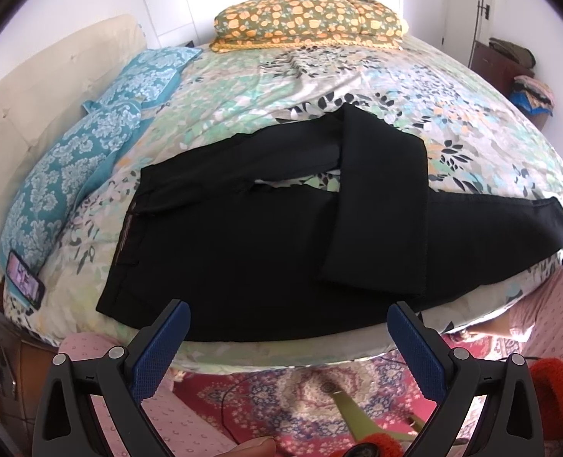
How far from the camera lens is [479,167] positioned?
1.158ft

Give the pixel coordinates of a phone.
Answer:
(23, 280)

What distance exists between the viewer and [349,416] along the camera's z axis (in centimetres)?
32.4

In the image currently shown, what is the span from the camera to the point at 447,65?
0.677 meters

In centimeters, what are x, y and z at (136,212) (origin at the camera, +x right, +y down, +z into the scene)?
(-27.0, -3.1, 38.1)

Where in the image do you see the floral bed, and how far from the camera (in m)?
(290, 81), 0.649 m

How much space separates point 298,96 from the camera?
572mm

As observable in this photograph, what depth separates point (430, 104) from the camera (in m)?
0.500

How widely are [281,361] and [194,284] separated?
0.495 feet

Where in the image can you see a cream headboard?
[33, 92]

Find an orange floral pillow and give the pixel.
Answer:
(310, 22)

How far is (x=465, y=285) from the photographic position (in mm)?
236

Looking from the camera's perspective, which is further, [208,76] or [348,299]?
[208,76]

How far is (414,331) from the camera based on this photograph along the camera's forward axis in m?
0.077

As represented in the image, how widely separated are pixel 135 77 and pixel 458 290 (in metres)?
1.245

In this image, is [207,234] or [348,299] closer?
[348,299]

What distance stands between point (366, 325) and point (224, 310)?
171mm

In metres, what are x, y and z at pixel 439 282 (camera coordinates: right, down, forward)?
(0.201, 0.067, 0.247)

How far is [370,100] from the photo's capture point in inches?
20.63

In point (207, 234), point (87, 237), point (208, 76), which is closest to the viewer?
point (207, 234)

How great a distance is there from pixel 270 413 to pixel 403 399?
0.390 metres
